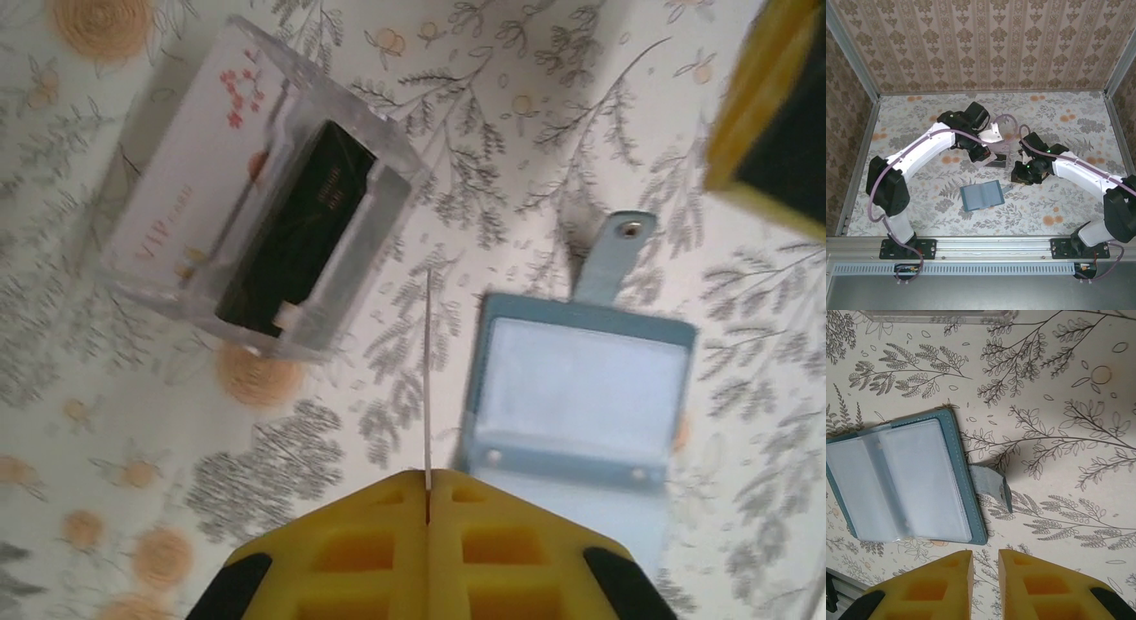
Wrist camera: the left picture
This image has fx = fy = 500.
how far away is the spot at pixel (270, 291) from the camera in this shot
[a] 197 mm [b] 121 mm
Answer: [a]
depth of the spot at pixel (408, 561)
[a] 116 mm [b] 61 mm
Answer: [b]
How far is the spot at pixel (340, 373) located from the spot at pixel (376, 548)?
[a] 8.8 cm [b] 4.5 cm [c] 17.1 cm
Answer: [c]
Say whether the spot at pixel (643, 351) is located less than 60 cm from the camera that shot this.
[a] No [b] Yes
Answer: [b]
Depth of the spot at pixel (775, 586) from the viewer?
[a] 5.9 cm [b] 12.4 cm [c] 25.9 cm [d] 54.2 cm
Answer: [c]
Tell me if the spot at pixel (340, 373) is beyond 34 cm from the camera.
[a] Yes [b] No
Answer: [b]
